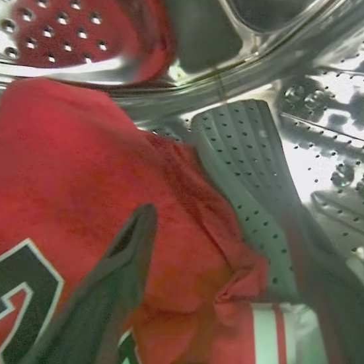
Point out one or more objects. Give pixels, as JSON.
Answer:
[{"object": "red jersey", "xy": [71, 175]}]

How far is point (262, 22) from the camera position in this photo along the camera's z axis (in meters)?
0.26

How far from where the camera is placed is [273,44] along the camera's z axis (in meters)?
0.26

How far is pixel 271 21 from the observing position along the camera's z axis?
0.25 m

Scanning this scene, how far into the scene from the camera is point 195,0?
24.1cm
